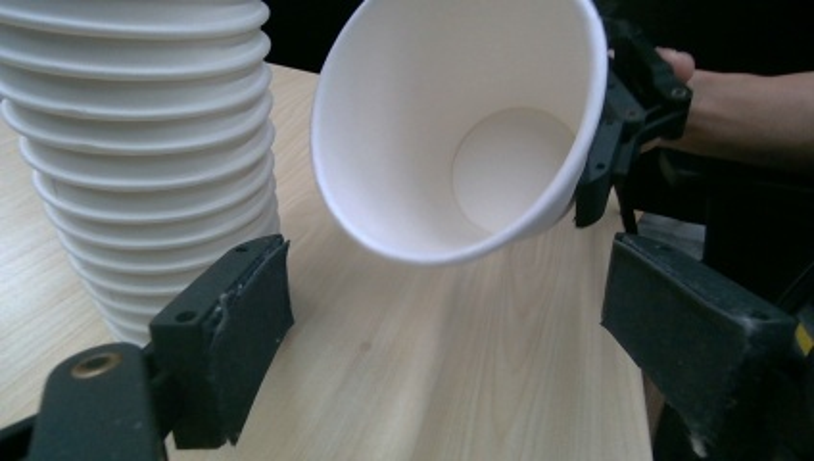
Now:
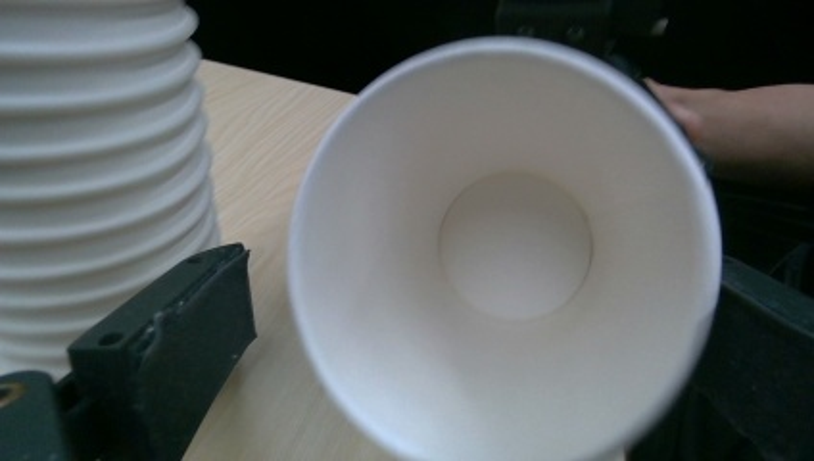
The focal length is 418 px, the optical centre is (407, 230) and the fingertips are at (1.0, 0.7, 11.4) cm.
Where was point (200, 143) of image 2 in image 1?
[266, 119]
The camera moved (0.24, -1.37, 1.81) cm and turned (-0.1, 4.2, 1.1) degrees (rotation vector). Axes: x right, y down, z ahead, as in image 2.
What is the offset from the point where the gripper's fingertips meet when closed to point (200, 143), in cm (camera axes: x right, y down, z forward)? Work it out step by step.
In image 1: (266, 119)
Lens distortion: small
Corrected for the turn = (266, 119) rotated by (0.1, -4.2, -1.1) degrees = (229, 118)
Shift in x = 229 - 200 = 29 px
Pixels from centre = 229 - 407 = -178 px
Depth = (focal length * move right - pixels from centre * move ahead) / shift = (418 * 0.24 - (-178) * 1.81) / 29 = (100.32 - (-322.18)) / 29 = 422.5 / 29 = 14.6 cm
Right of the camera = (x - centre x) * depth / focal length = (200 - 407) * 14.6 / 418 = -7.2 cm
Down from the camera = (y - centre y) * depth / focal length = (143 - 230) * 14.6 / 418 = -3.0 cm
Offset = (right, down, depth) - fingertips = (-7.2, -3.0, 14.6) - (1.0, 0.7, 11.4) = (-8.2, -3.7, 3.2) cm
Between the fingers? no
